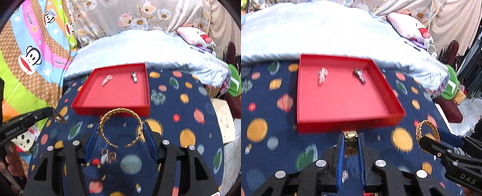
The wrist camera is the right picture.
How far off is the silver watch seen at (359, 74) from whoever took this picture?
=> 42.2cm
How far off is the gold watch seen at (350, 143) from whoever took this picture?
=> 12.0cm
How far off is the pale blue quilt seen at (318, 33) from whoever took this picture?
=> 51.1cm
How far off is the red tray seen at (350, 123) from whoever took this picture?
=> 25.8cm
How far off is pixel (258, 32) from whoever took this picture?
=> 38.7cm
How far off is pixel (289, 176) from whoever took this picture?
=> 6.1cm
